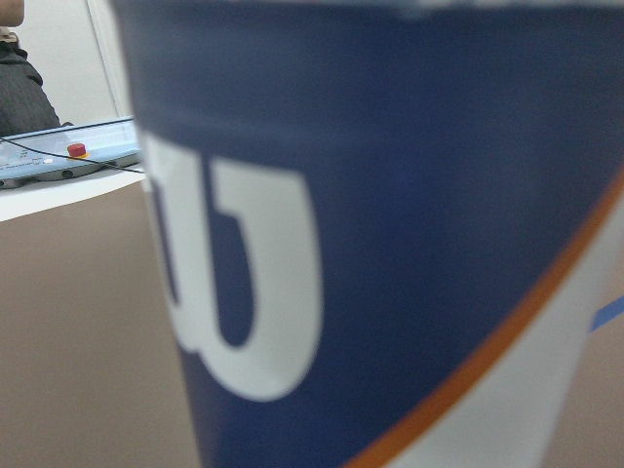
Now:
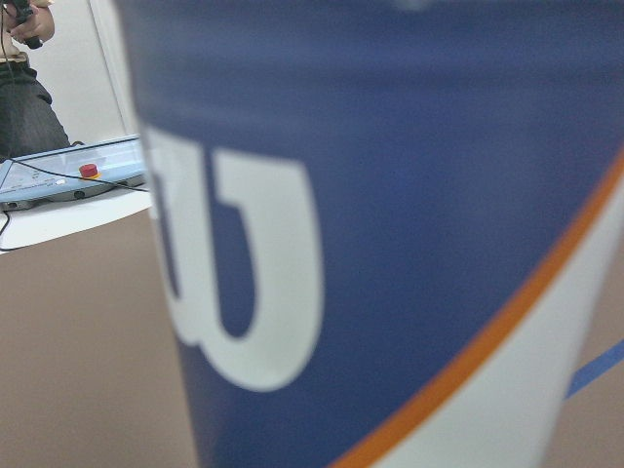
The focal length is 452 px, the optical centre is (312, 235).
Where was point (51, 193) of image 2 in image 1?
[38, 172]
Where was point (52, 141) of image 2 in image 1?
[42, 122]
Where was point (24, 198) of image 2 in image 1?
[11, 176]
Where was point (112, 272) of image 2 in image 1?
[96, 245]
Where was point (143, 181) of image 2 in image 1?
[135, 162]
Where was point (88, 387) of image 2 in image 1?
[67, 353]
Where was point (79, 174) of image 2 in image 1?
[67, 153]
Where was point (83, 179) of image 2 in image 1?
[71, 159]
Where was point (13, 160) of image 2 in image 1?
[2, 139]
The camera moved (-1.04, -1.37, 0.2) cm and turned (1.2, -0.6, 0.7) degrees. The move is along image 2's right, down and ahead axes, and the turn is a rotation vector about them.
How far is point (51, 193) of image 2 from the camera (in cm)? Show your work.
Match in image 1: (38, 172)
Lens distortion: small
Corrected for the turn = (38, 172) rotated by (-1.2, 0.6, -0.7) degrees = (44, 185)
Parallax in y = 185 - 193 = -8 px, too small to triangulate
Depth ≈ 77.6 cm
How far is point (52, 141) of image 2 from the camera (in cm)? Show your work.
Match in image 1: (42, 122)
Lens distortion: small
Corrected for the turn = (42, 122) rotated by (-1.2, 0.6, -0.7) degrees = (48, 136)
Parallax in y = 136 - 141 = -5 px, too small to triangulate
Depth ≈ 110.9 cm
